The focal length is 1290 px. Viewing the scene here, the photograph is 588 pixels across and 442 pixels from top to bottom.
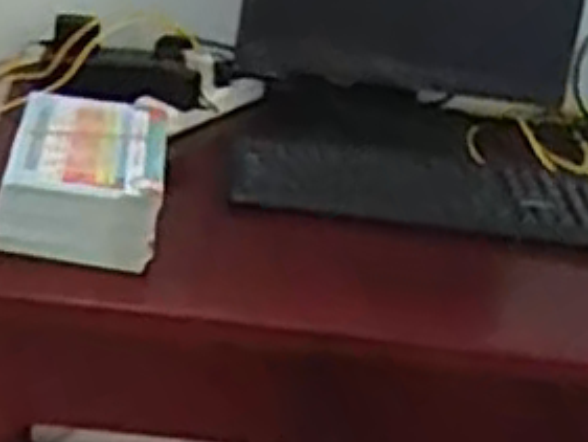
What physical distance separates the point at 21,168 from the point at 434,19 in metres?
0.553

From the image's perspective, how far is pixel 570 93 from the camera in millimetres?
1529

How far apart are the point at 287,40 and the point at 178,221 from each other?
0.317m

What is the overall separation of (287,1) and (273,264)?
1.260 feet

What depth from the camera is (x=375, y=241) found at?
47.95 inches

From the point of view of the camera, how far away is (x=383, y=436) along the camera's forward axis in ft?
3.879

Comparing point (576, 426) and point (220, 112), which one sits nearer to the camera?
point (576, 426)

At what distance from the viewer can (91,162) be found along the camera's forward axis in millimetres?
1158

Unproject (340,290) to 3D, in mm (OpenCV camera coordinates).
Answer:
(39, 60, 1133)

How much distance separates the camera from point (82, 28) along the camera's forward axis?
1392 millimetres

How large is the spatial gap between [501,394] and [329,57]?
474 mm

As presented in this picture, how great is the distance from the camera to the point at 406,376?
113.7cm

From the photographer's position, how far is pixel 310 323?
3.634 ft

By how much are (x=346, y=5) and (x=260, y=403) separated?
496 millimetres

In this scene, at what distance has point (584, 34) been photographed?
1.504m

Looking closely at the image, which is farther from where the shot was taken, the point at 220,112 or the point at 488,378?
the point at 220,112

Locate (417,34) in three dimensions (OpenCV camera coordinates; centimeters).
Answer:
(13.8, -21.0, 146.7)

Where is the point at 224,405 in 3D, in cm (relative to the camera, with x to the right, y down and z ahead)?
(-6.2, 16.4, 115.5)

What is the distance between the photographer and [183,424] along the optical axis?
116.7 centimetres

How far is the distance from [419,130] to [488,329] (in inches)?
17.33

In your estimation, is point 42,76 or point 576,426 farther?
point 42,76
